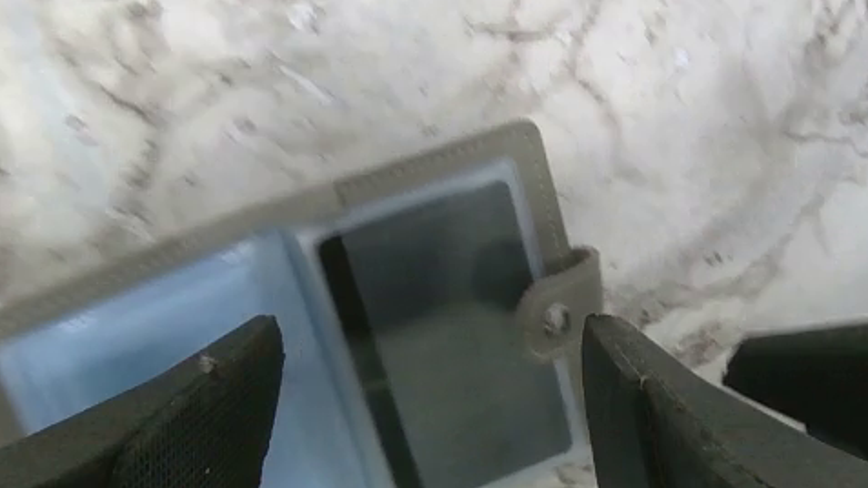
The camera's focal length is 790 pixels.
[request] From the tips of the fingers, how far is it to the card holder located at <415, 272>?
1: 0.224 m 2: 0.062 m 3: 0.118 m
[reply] 2
